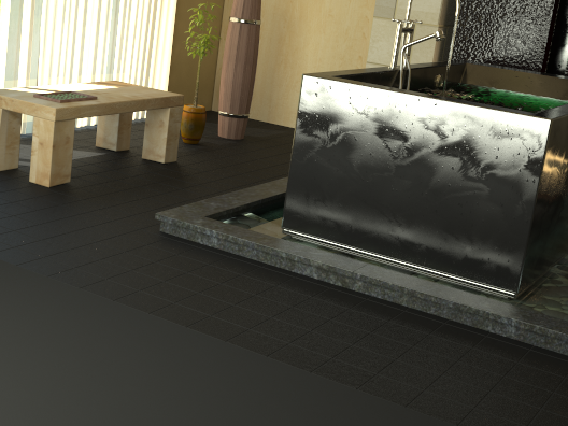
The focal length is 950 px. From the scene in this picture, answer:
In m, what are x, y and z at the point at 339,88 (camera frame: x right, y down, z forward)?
(0.23, -0.53, 4.08)

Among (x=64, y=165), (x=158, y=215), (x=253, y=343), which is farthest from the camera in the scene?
(x=64, y=165)

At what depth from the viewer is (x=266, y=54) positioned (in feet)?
23.9

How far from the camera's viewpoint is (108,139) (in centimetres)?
565

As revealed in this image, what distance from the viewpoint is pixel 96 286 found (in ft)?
11.2

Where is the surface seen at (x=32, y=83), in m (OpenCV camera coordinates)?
(-1.52, -0.79, 5.66)

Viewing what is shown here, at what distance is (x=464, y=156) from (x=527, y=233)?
39 cm

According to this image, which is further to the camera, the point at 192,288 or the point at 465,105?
the point at 465,105

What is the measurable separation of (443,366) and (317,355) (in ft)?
1.36

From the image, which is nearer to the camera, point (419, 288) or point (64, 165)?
point (419, 288)

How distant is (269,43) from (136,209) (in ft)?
10.2

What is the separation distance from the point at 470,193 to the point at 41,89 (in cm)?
241

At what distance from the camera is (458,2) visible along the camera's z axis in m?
4.90

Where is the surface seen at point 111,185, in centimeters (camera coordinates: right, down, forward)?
(-89, -14, 485)

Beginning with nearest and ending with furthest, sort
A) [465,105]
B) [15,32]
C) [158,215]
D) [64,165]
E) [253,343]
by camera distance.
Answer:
[253,343], [465,105], [158,215], [64,165], [15,32]

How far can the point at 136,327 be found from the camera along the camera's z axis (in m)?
3.11

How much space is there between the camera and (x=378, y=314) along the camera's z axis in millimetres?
3558

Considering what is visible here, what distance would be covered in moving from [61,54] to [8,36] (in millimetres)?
477

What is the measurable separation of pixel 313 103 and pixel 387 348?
4.29ft

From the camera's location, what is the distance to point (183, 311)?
330 cm

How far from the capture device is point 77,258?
3679 mm

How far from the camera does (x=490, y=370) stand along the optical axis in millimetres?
3199

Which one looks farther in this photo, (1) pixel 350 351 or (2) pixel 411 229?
(2) pixel 411 229
